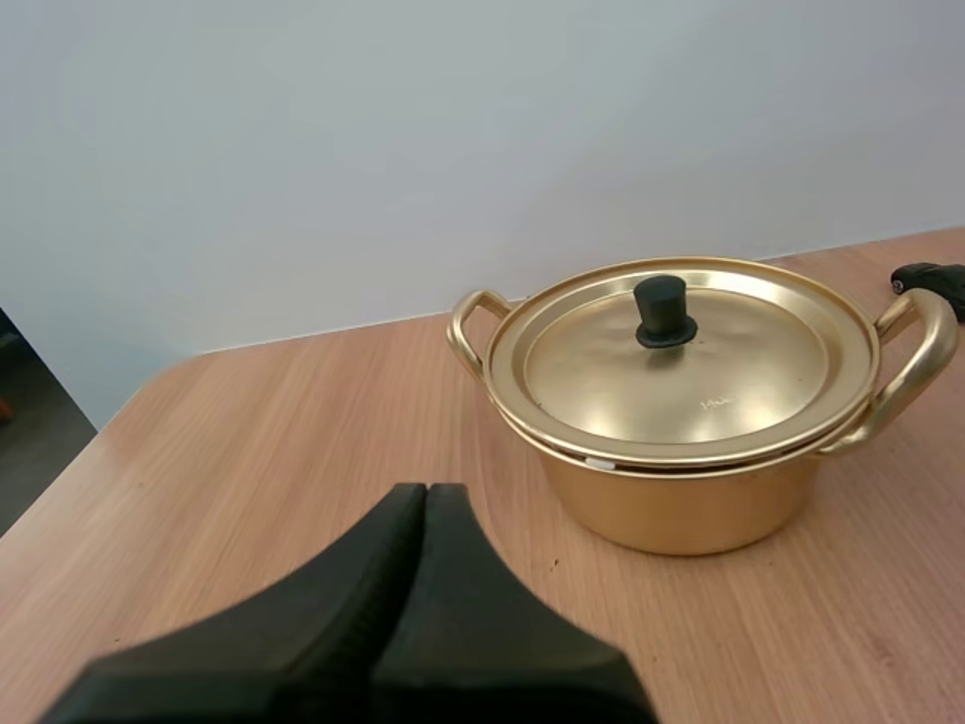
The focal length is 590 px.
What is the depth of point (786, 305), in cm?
28.0
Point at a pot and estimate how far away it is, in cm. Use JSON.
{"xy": [682, 392], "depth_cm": 23.4}
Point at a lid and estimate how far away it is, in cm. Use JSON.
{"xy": [658, 362], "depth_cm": 25.1}
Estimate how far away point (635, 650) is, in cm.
22.3
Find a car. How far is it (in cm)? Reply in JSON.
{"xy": [943, 279], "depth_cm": 36.4}
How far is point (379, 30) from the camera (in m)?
0.387
